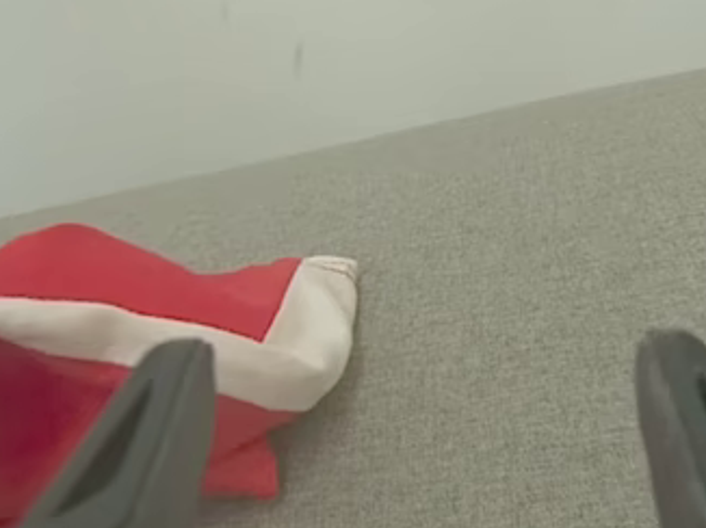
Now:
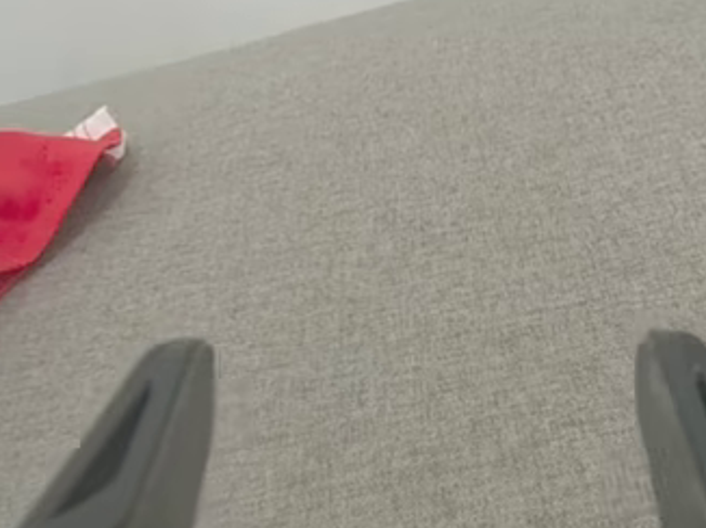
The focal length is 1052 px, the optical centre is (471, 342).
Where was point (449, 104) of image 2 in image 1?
[529, 224]
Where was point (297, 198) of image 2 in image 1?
[389, 308]
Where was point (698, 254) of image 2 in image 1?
out of view
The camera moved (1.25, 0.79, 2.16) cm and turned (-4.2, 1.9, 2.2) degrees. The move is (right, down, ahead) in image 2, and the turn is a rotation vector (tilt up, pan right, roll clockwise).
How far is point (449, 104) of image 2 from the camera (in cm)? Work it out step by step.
Same point in image 1: (529, 224)
Lens distortion: small
With the camera's turn undone = (529, 224) rotated by (4.2, -1.9, -2.2) degrees = (488, 144)
Shift in y = 144 - 104 = 40 px
Pixels from centre = 144 - 342 = -198 px
Depth = (focal length * move down - pixels from centre * move ahead) / shift = (1052 * 0.79 - (-198) * 2.16) / 40 = (831.08 - (-427.68)) / 40 = 1258.76 / 40 = 31.5 cm
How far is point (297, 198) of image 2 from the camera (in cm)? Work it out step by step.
Same point in image 1: (389, 308)
Lens distortion: small
With the camera's turn undone = (389, 308) rotated by (4.2, -1.9, -2.2) degrees = (351, 234)
Shift in x = 351 - 297 = 54 px
Pixels from centre = 351 - 471 = -120 px
Depth = (focal length * move right - pixels from centre * move ahead) / shift = (1052 * 1.25 - (-120) * 2.16) / 54 = (1315 - (-259.2)) / 54 = 1574.2 / 54 = 29.2 cm
